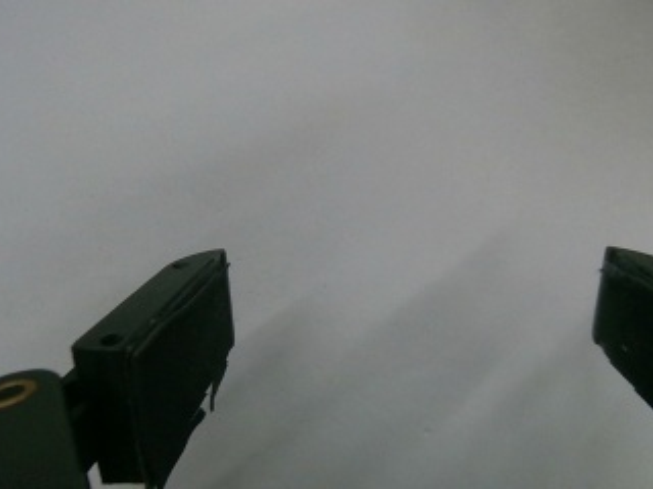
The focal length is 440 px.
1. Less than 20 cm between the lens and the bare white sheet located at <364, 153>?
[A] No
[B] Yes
[B] Yes
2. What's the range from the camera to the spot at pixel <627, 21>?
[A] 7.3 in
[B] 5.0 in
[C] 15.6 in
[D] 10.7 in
[A] 7.3 in
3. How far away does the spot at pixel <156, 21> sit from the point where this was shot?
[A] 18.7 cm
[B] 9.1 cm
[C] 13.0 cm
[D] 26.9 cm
[A] 18.7 cm
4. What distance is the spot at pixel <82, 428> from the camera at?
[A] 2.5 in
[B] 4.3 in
[A] 2.5 in
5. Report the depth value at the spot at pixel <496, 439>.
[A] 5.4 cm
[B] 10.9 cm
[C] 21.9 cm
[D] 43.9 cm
[B] 10.9 cm
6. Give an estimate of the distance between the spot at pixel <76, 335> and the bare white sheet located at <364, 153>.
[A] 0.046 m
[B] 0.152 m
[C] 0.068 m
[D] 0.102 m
[D] 0.102 m
